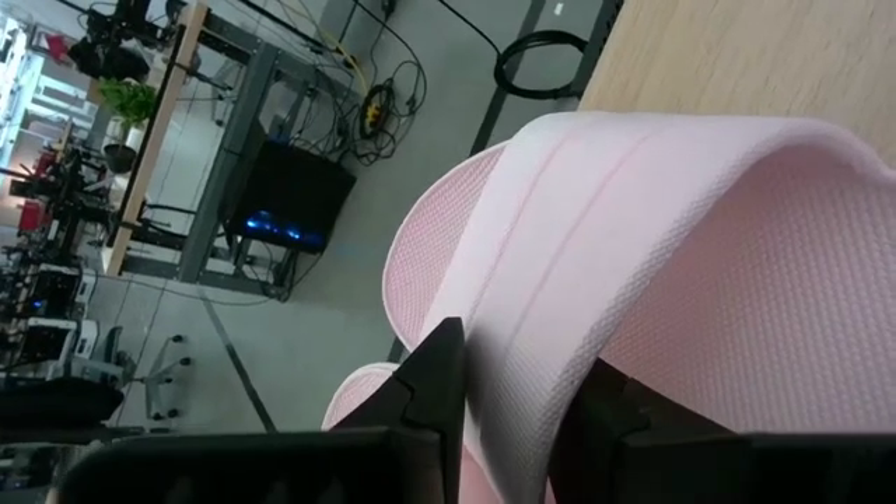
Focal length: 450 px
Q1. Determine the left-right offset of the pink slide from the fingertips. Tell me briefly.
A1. Approximately 2.4 cm to the right.

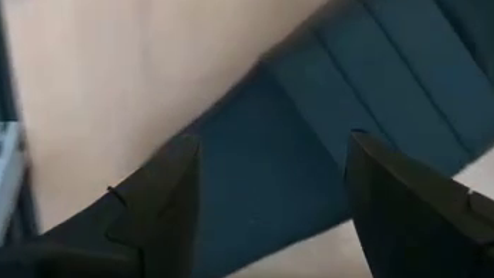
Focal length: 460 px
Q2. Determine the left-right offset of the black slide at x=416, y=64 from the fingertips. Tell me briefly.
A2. Approximately 5.9 cm to the right.

